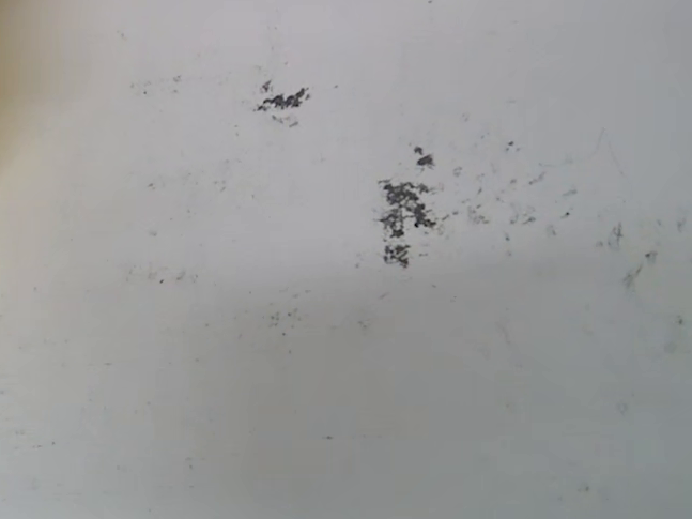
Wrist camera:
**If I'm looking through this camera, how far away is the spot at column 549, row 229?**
14.2 inches

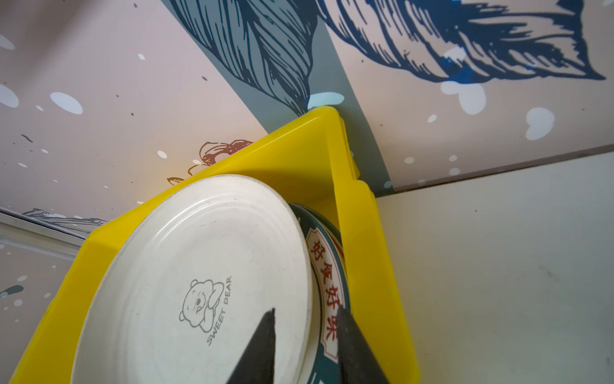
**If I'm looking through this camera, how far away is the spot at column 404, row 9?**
5.1 inches

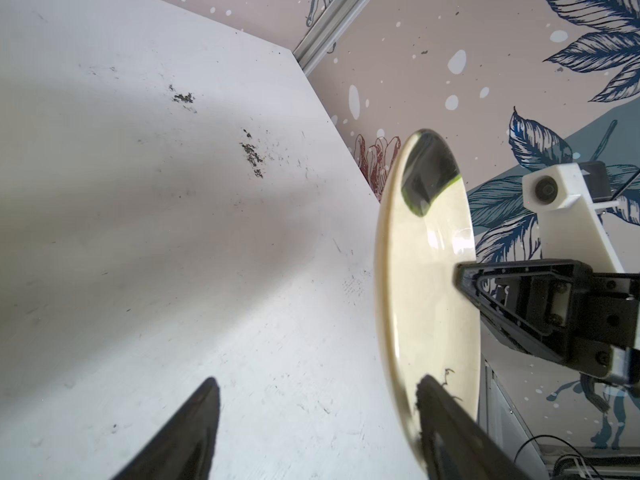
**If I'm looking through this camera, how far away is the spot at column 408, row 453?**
12.6 inches

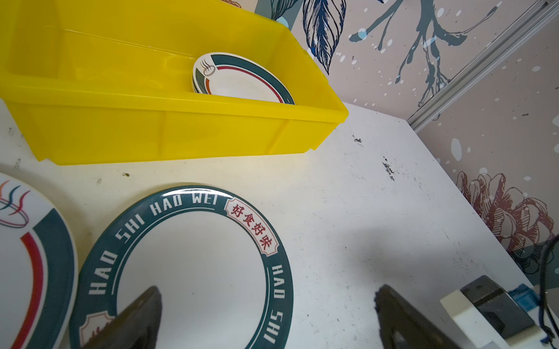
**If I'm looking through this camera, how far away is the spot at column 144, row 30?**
12.8 inches

